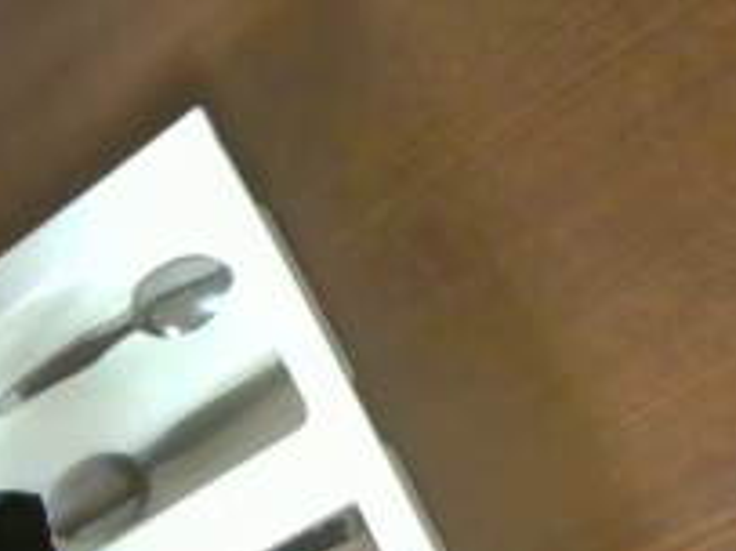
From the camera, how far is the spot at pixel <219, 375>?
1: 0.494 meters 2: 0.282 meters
1
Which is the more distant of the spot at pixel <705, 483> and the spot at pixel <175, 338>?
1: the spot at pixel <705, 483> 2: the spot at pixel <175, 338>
2
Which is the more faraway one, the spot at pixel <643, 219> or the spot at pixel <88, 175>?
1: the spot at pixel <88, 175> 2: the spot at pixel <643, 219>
1
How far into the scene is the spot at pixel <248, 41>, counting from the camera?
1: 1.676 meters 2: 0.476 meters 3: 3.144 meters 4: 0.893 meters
2
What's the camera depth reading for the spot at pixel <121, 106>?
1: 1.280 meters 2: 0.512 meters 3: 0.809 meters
2
